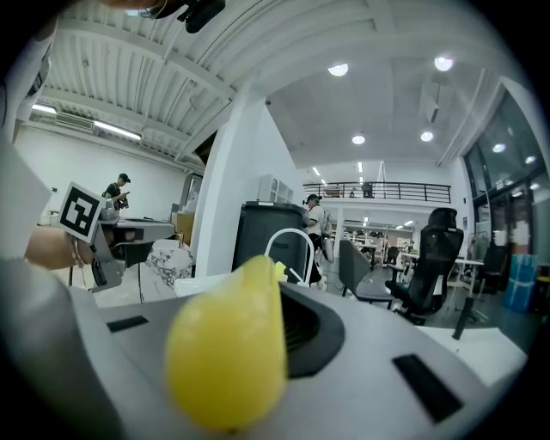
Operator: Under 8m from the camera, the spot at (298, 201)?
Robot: yes
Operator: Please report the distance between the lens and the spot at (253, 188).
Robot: 2.30m
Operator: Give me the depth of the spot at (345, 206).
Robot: 5.47m
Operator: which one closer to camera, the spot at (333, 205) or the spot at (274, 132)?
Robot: the spot at (274, 132)
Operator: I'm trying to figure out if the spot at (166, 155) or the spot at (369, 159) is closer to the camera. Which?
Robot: the spot at (166, 155)
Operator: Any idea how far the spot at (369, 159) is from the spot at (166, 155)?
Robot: 7.82m
